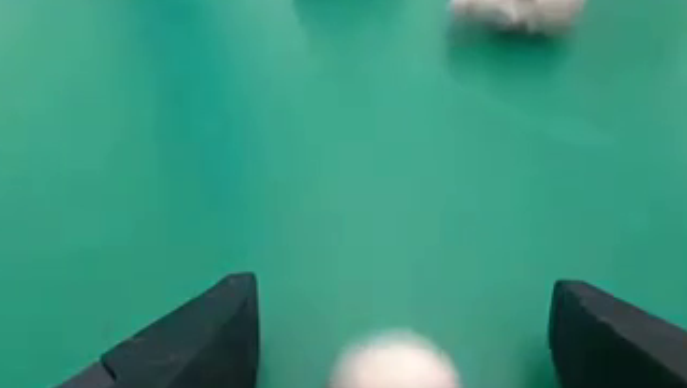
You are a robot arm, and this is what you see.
Question: Distance of the point at [397, 117] relative to the point at [563, 220]? Give it in centimeters. Use a full sentence.
Answer: The estimated distance from the point at [397, 117] to the point at [563, 220] is 4.1 cm.

Question: Tell me the distance between the camera and the point at [315, 229]. Give it in centimeters. Use a full sentence.
Answer: The camera is separated from the point at [315, 229] by 12.7 cm.

Question: I'm wondering how far the point at [393, 33] is from the point at [666, 203]. Give it in centimeters. Use a full sentence.
Answer: The straight-line distance between the point at [666, 203] and the point at [393, 33] is 7.5 cm.

Question: what depth is the point at [563, 220] at
Give it in centimeters. Use a full sentence.
Answer: The z-distance from the camera to the point at [563, 220] is 13.0 cm.

Question: nearer the camera? the point at [492, 279] or the point at [393, 33]
Use a full sentence.
Answer: Of the two, the point at [492, 279] and the point at [393, 33], the one nearest the camera is the point at [492, 279].

Question: Less than 8.5 cm from the camera: is that where the point at [397, 117] is? Answer yes or no.
Answer: no

